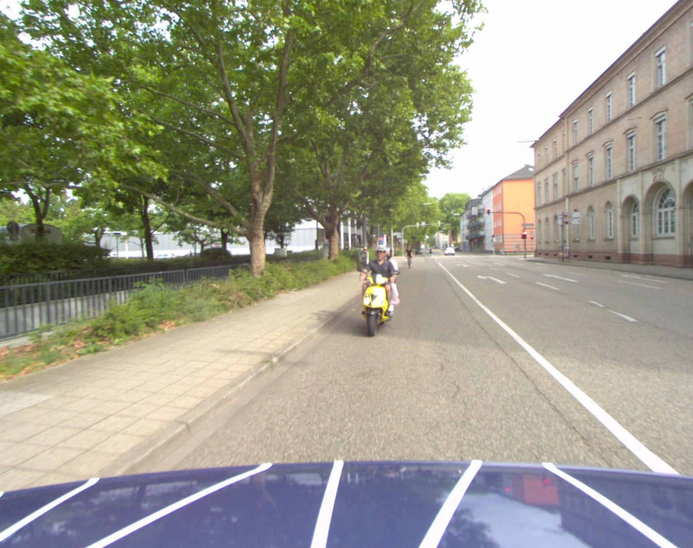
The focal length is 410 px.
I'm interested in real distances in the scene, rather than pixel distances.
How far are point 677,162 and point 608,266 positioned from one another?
23.0 feet

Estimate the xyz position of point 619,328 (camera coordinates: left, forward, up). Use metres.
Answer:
(-5.26, 8.04, -1.04)

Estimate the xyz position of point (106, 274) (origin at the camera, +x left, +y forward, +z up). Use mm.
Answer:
(9258, 15546, -6)

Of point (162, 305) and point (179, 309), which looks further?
point (179, 309)

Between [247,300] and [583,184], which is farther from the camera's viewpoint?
[583,184]

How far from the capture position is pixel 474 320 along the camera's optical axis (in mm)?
9455

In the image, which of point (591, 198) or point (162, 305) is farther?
point (591, 198)

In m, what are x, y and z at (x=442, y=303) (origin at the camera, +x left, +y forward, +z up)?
(-2.91, 12.60, -0.88)

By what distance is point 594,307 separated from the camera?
10.5 meters

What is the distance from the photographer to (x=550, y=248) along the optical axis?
45175 mm

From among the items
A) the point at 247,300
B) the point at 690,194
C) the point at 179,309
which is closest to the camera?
the point at 179,309

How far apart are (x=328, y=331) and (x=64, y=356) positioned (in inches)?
188

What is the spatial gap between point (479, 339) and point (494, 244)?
248ft

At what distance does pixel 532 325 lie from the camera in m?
8.63

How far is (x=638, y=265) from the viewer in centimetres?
2590

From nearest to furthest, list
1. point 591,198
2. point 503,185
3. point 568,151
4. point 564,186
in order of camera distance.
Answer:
point 591,198 → point 568,151 → point 564,186 → point 503,185

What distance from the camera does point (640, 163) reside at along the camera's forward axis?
1007 inches

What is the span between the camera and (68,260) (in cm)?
1375

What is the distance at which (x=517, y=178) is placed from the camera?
65.8 m

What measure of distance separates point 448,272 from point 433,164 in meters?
6.82

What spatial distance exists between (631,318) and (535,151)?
46.9 metres

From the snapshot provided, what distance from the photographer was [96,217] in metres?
31.4

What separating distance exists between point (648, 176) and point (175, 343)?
92.9 feet
